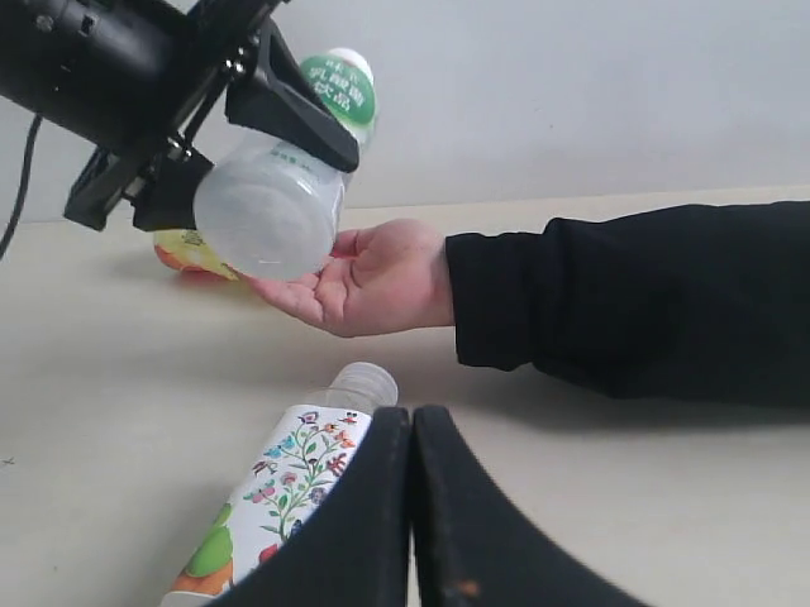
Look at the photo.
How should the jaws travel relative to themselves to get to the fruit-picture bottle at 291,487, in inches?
2.0 in left; 4.4 in down; 5.1 in forward.
